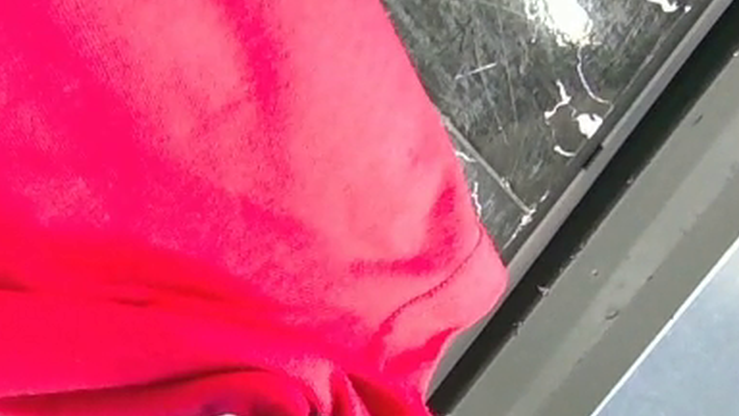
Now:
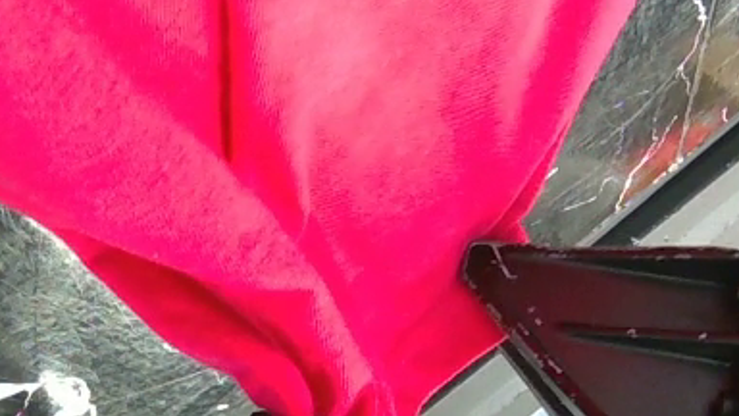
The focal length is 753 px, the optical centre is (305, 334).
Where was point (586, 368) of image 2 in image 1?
out of view
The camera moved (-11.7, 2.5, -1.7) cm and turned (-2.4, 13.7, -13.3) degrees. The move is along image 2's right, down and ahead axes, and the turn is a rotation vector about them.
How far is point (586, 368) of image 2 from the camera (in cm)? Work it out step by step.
In image 1: out of view, so can't triangulate
Estimated depth ~ 19.7 cm
